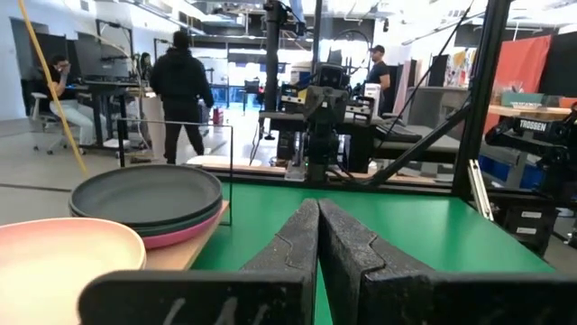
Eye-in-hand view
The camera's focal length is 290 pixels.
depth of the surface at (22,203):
228.0 centimeters
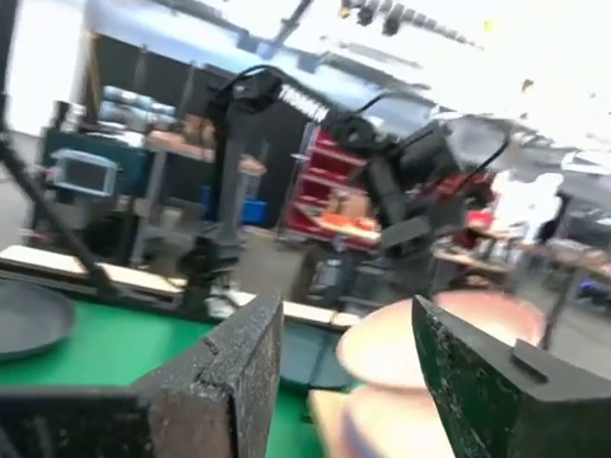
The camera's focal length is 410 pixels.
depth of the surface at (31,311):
55.3 centimeters
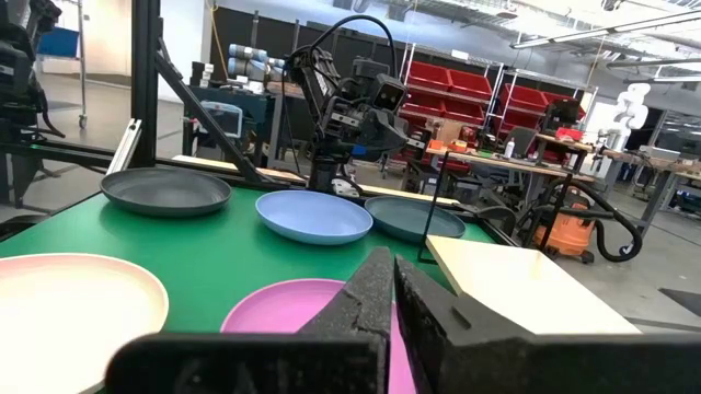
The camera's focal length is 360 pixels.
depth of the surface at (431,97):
365.3 centimeters
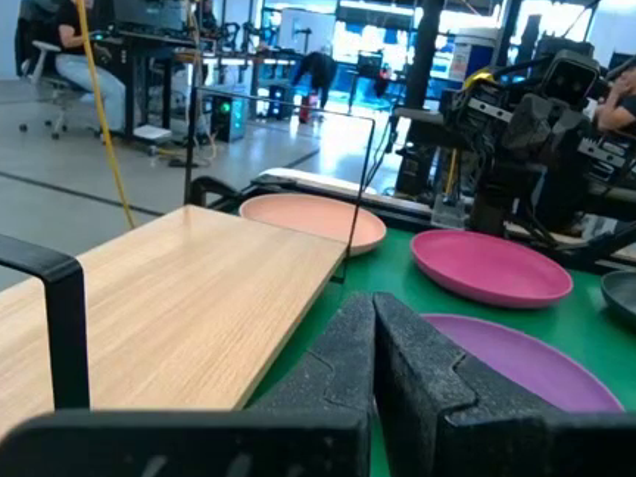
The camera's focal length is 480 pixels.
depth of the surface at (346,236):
62.0 centimeters
